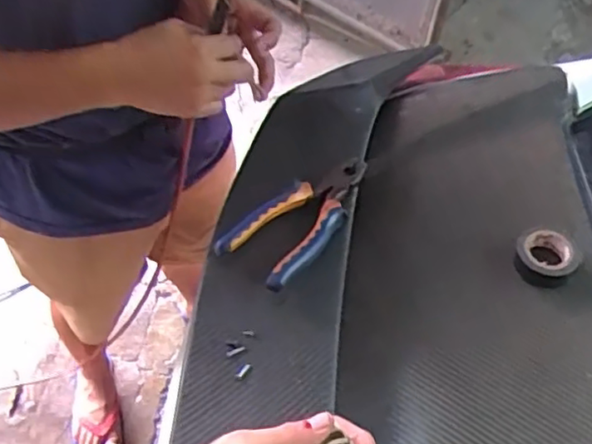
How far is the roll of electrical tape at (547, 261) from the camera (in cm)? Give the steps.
Edges: (514, 258), (581, 258)
Actual span across the view ~ 6.3 cm
Span in the image = 581 - 514 = 67 px
Focal length ~ 630 px
Depth = focal length * actual span / span in the image = 630 * 6.3 / 67 = 59.2 cm
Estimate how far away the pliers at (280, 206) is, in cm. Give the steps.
Edges: (215, 253), (366, 164)
Actual span across the view ~ 15.9 cm
Span in the image = sqrt((366 - 215)**2 + (253 - 164)**2) = 175 px
Depth = focal length * actual span / span in the image = 630 * 15.9 / 175 = 57.2 cm
